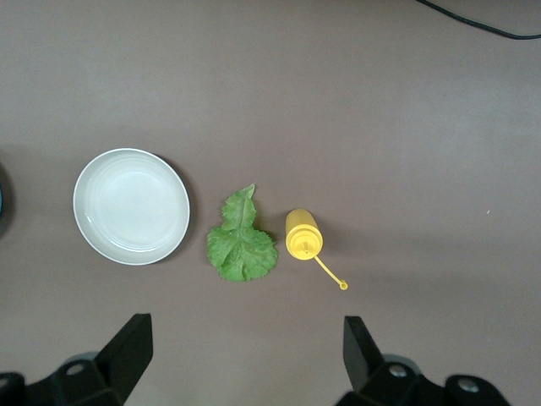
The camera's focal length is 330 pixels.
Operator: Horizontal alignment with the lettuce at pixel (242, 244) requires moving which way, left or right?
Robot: left
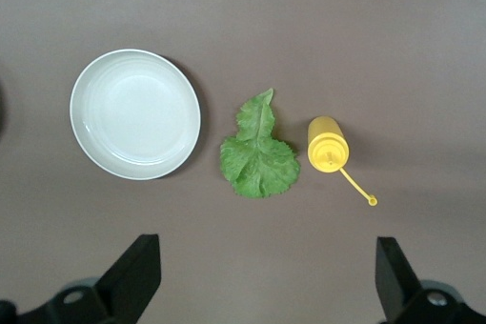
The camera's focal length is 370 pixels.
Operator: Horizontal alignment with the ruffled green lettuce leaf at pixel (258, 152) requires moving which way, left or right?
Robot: left
